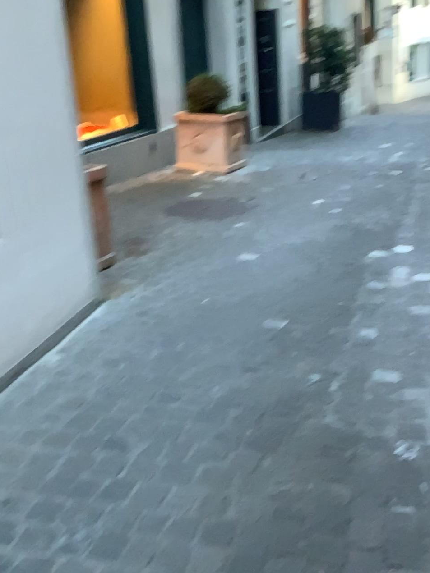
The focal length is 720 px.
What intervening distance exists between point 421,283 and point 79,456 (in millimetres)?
2116

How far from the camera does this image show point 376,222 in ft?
15.9

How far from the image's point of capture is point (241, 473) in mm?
2129

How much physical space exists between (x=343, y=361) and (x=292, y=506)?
0.96 meters

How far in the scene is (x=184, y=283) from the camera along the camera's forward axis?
3811 millimetres

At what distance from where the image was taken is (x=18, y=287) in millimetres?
2807

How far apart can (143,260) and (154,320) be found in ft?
3.32

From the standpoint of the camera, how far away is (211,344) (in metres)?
3.03

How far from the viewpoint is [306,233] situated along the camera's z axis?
15.4 feet

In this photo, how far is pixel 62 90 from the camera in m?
3.11

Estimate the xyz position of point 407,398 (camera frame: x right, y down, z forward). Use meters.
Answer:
(0.68, 0.40, 2.52)

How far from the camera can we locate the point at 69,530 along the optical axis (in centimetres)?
190

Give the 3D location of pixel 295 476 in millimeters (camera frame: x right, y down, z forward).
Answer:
(237, 553, 2111)

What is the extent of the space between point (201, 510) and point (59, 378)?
3.26 feet

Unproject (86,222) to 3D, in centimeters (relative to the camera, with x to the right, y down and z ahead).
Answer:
(-64, -32, 365)

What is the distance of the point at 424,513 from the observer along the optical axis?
1.91 metres
